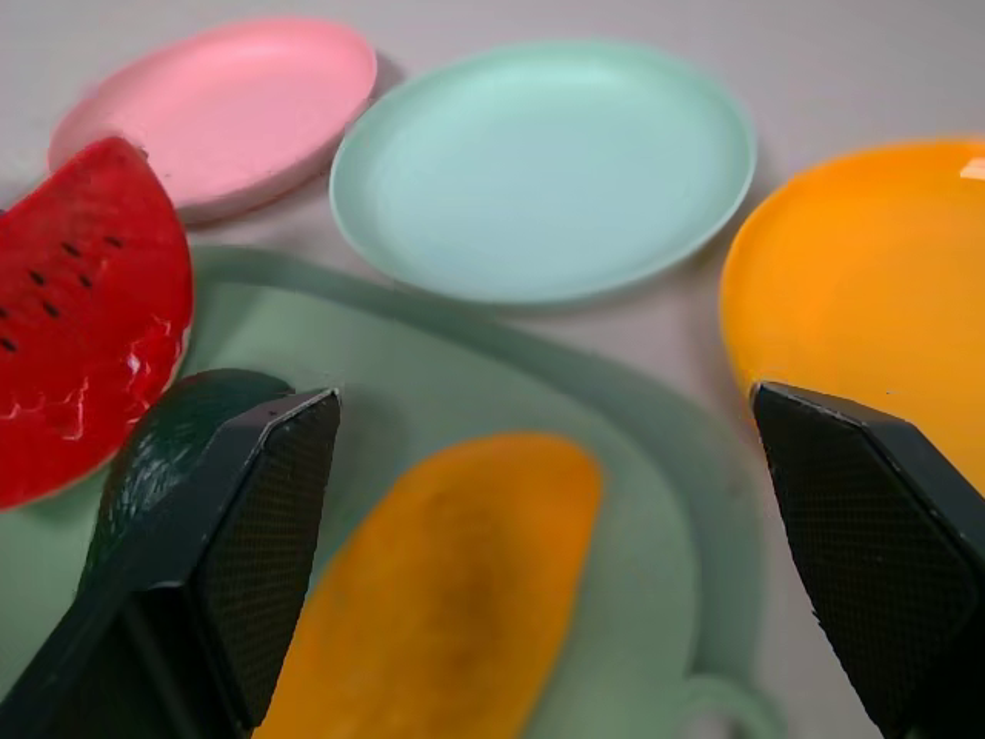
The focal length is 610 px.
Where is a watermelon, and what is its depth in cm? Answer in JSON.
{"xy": [94, 245], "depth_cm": 22.3}
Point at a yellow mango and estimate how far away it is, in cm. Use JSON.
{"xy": [433, 627], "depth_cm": 14.1}
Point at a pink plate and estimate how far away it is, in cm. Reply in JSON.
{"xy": [237, 111], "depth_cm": 36.7}
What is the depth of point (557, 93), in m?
0.329
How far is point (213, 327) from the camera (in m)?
0.263
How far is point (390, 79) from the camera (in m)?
0.369
